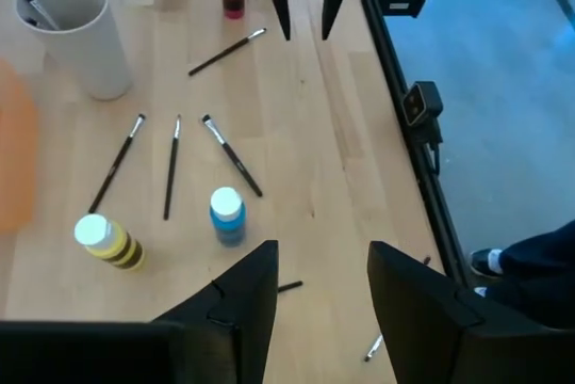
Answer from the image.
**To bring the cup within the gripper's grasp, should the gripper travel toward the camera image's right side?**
no

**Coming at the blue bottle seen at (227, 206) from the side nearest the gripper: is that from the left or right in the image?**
right

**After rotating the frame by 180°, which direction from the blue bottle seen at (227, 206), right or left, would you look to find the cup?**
right

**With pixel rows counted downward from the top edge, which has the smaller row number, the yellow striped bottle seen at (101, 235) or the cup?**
the cup

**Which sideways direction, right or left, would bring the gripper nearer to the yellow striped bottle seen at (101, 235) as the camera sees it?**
left

